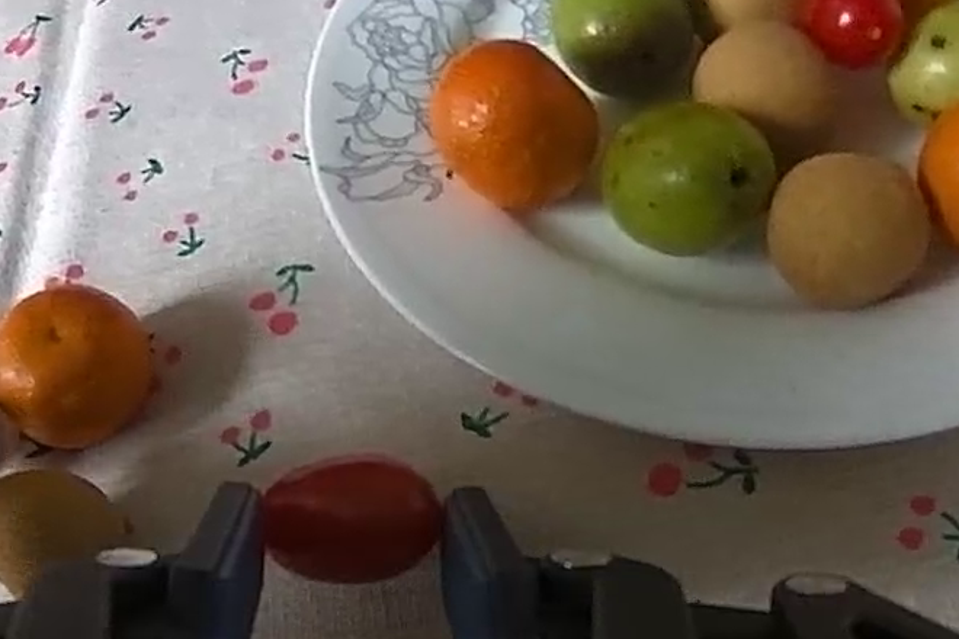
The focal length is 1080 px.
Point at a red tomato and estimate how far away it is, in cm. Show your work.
Position in the image: (356, 516)
Edges: (351, 455), (351, 584)
Size in pixels = 584 - 455 = 129 px
True size ~ 1.8 cm
Distance from the camera = focal length * true size / size in pixels = 1080 * 1.8 / 129 = 15.1 cm
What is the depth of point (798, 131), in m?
0.183
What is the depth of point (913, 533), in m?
0.149
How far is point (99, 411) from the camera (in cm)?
20.4
